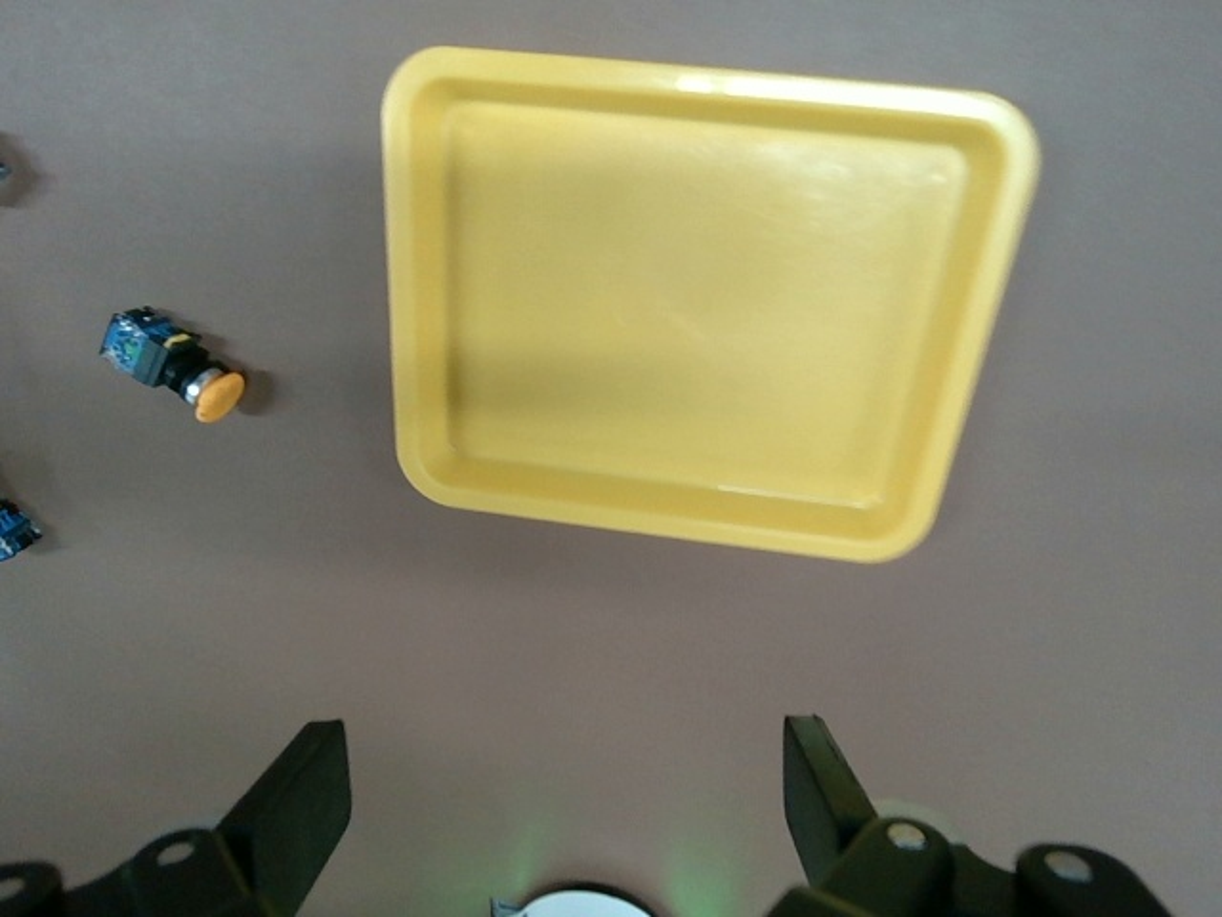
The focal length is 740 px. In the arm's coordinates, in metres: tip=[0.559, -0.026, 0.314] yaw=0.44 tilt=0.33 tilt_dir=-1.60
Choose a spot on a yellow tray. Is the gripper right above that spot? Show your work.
Yellow tray: at (694, 295)
Where the gripper would land: (670, 354)
Offset right in the picture ≈ 0.013 m
Offset up in the picture ≈ 0.037 m
Picture right, in the arm's axes = (cos(yaw), sin(yaw)) = (cos(0.44), sin(0.44)) = (0.905, 0.426)
Picture up, in the arm's axes = (-sin(yaw), cos(yaw)) = (-0.426, 0.905)
Move = offset right × picture right + offset up × picture up = 0.013 × (0.905, 0.426) + 0.037 × (-0.426, 0.905) = (-0.004, 0.039) m
Target = tip + move = (0.559, -0.026) + (-0.004, 0.039) = (0.555, 0.013) m
Distance to move = √((-0.004)² + 0.039²) = 0.039 m
Lined up (within 0.02 m)? 0.039 ≥ 0.02, so no
